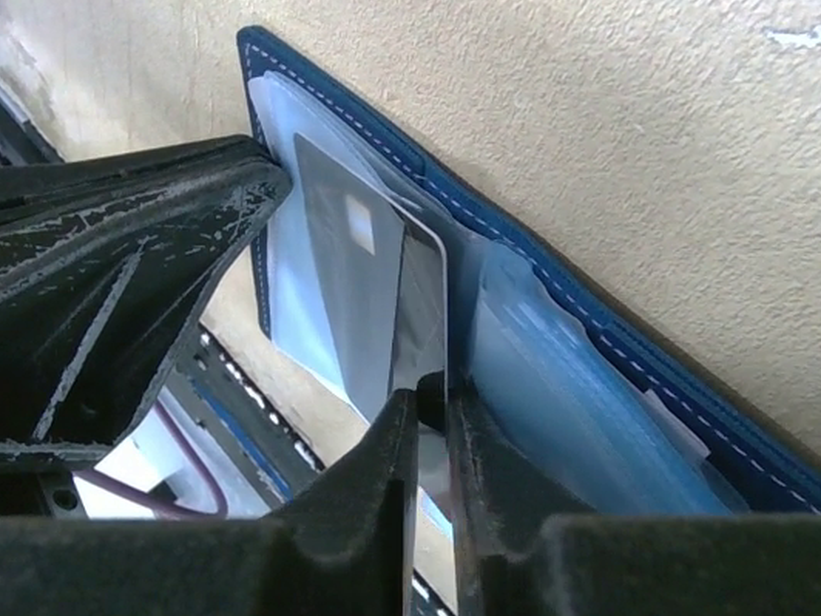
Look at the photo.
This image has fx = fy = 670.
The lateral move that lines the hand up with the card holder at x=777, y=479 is 0.050 meters to the right.
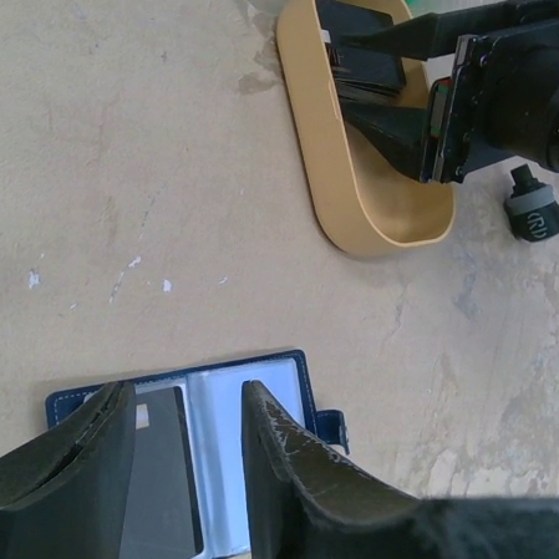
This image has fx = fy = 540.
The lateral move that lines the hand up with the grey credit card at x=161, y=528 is 0.018 meters to the left.
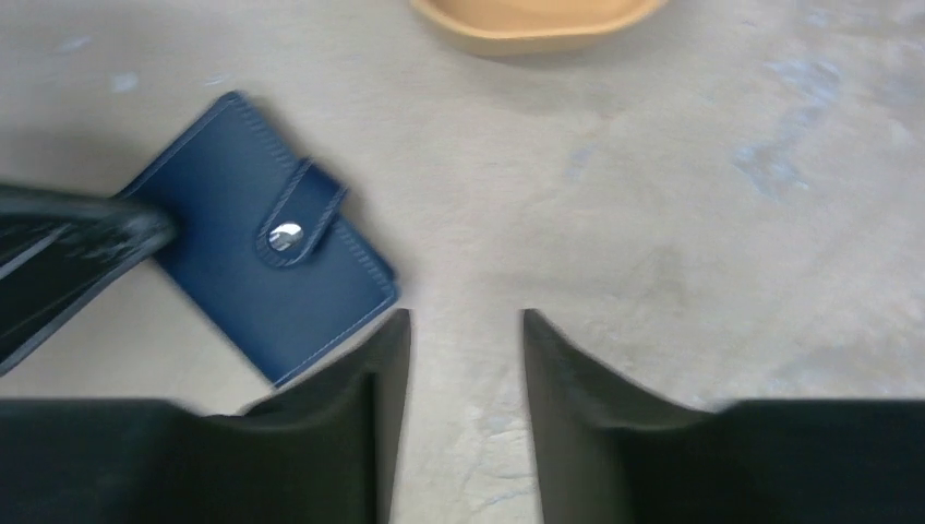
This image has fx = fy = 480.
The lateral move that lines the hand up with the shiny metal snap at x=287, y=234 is 0.073 meters to the left.
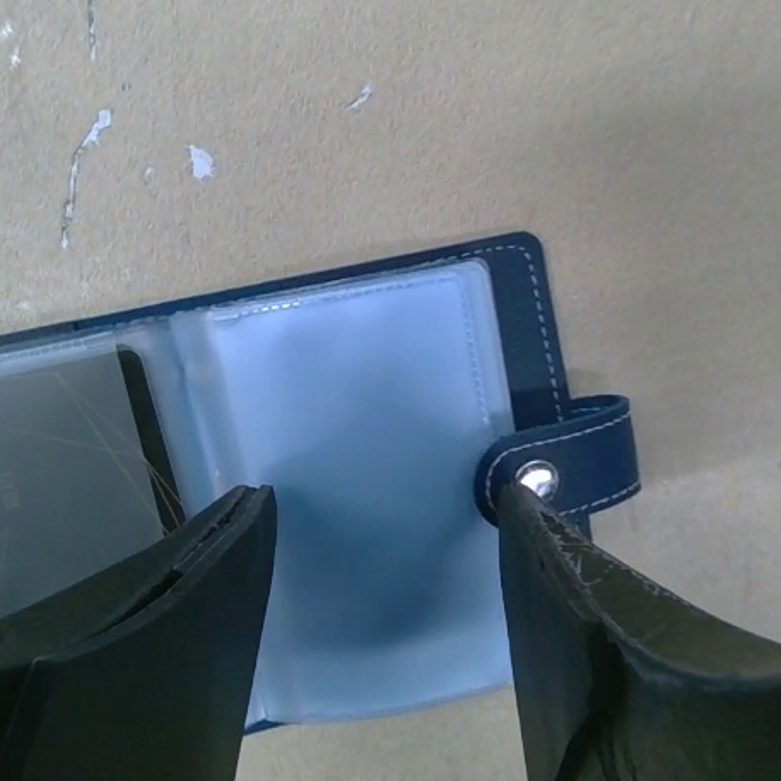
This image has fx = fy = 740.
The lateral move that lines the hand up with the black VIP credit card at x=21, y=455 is 0.077 meters to the left.
